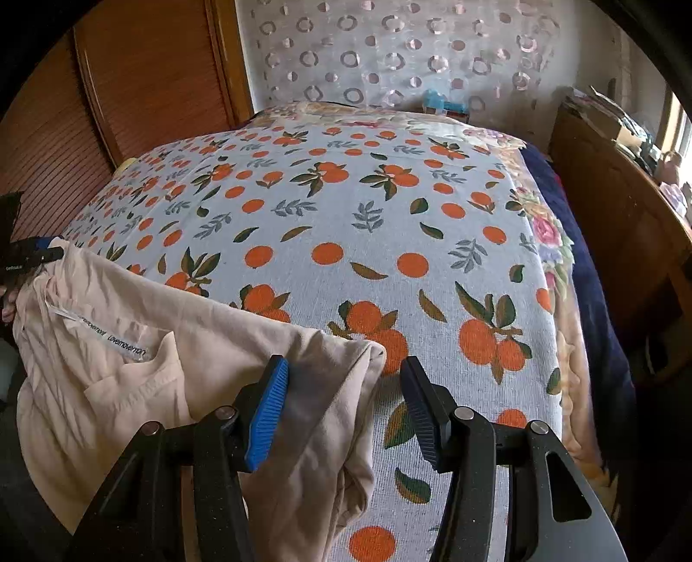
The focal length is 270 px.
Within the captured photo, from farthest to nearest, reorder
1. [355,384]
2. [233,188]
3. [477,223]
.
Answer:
[233,188] > [477,223] > [355,384]

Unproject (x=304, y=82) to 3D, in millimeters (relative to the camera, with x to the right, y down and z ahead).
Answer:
(-307, -1600, 1546)

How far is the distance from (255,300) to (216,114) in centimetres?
132.4

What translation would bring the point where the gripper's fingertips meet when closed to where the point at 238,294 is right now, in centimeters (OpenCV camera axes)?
(-6.6, -3.6, 2.5)

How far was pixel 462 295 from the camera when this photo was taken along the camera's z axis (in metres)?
0.145

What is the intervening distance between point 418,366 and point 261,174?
9.23 inches

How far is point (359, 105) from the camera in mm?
1612

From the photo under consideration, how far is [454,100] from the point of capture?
4.489ft

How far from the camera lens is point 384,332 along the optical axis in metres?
0.134

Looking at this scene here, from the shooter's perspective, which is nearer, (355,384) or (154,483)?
(154,483)

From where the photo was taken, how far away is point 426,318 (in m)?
0.137

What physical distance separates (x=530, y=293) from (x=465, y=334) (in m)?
0.060

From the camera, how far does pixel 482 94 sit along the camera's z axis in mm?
1251

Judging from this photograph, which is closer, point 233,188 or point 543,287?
point 543,287

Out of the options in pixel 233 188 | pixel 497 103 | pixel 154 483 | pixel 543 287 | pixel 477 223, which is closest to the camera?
pixel 154 483

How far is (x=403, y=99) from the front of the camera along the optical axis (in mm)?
1488

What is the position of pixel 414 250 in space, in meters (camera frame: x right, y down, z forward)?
(0.044, -0.028, 0.167)

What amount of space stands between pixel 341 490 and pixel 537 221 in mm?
673

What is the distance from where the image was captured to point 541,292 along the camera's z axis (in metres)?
0.143

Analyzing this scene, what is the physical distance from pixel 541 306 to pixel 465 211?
9.6 centimetres

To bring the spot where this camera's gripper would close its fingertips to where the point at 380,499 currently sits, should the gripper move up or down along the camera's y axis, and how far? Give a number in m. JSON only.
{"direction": "down", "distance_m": 0.048}

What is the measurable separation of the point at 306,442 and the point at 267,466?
0.072 ft

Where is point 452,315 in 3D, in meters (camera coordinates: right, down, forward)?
(0.058, 0.011, 0.137)

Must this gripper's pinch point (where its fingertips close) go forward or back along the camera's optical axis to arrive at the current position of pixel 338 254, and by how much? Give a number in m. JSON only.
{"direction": "forward", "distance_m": 0.038}

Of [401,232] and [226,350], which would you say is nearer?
[226,350]

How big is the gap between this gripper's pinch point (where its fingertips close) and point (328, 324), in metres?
0.025

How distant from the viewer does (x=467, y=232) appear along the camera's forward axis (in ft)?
0.577
